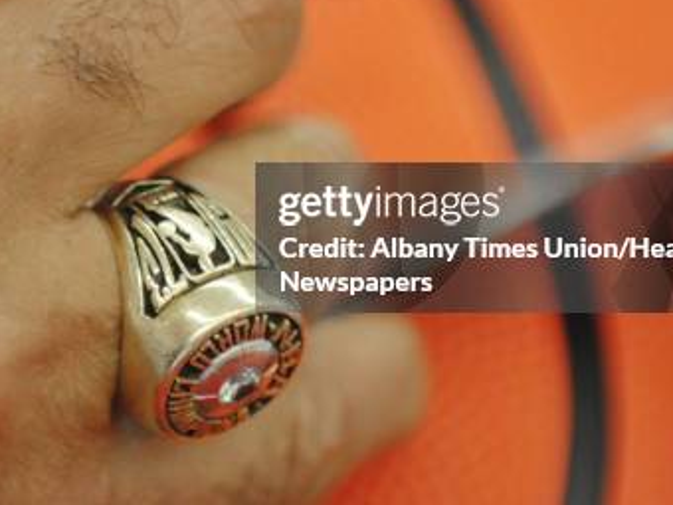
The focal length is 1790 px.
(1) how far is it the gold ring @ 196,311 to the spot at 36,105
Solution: 0.034m
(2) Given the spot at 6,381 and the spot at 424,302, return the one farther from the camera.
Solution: the spot at 424,302
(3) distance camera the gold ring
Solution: 0.233m
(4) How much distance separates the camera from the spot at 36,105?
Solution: 0.238m
